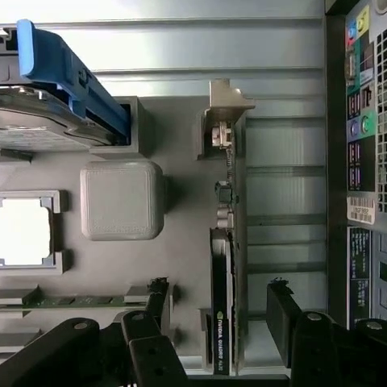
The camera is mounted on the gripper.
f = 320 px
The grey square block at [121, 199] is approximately 0.030 m in width.
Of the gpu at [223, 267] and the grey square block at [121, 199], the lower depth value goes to the grey square block.
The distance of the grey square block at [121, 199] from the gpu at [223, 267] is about 0.087 m.
